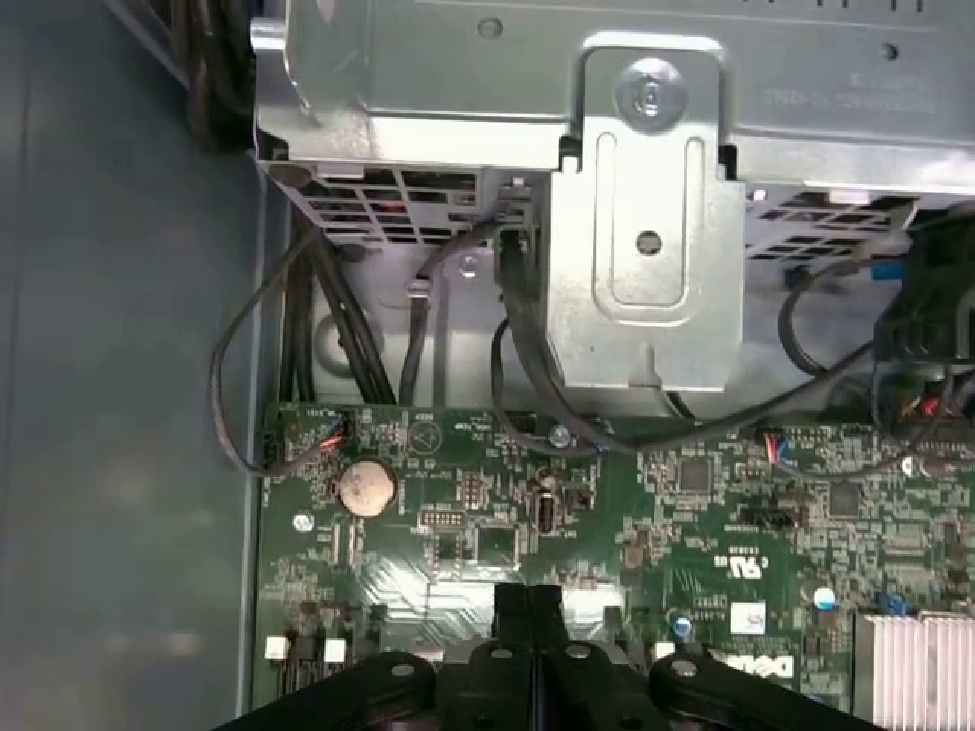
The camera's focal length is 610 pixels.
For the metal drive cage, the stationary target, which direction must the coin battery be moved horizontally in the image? right
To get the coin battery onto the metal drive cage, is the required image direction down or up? up
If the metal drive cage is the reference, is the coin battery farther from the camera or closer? farther
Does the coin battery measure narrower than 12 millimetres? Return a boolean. false
